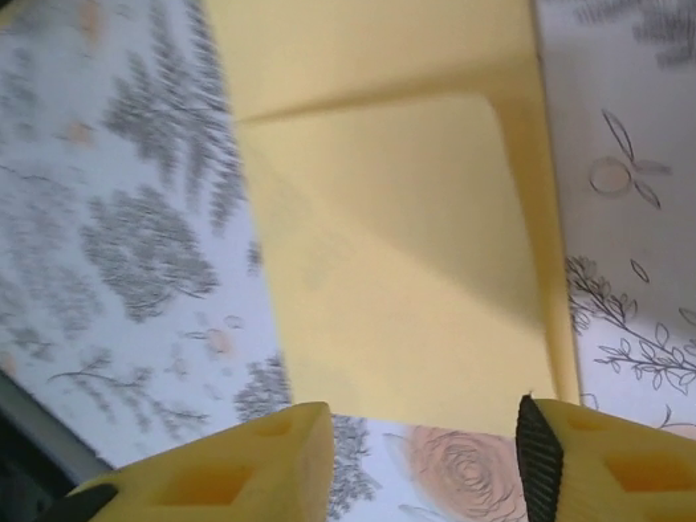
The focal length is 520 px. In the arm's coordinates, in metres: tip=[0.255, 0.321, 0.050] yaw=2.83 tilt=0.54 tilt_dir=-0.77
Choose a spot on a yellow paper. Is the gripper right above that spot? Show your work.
Yellow paper: pixel (341, 8)
Where the gripper would land: (507, 334)
Gap right in the picture ≈ -0.045 m
Gap up in the picture ≈ 0.081 m
Picture right, in the arm's axes = (cos(yaw), sin(yaw)) = (cos(2.83), sin(2.83)) = (-0.952, 0.307)
Picture up, in the arm's axes = (-sin(yaw), cos(yaw)) = (-0.307, -0.952)
Move = gap right × picture right + gap up × picture up = -0.045 × (-0.952, 0.307) + 0.081 × (-0.307, -0.952) = (0.018, -0.091) m
Target = tip + move = (0.255, 0.321) + (0.018, -0.091) = (0.273, 0.230) m
Length of the move = √(0.018² + (-0.091)²) = 0.093 m
Lined up (within 0.02 m)? 0.093 ≥ 0.02, so no
